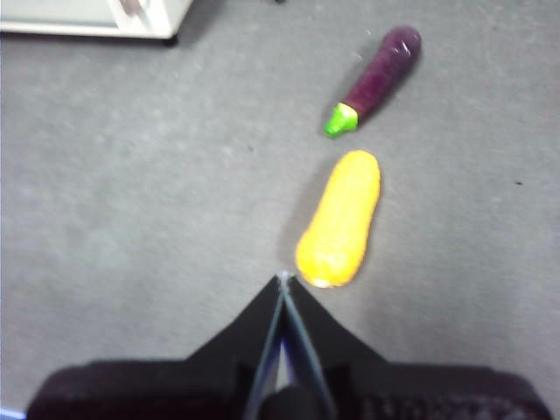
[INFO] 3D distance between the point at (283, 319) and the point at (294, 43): 16.8 inches
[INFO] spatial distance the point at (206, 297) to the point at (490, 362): 8.1 inches
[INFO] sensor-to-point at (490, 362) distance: 10.5 inches
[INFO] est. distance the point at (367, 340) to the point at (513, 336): 4.0 inches
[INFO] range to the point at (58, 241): 13.0 inches
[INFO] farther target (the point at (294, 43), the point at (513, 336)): the point at (294, 43)
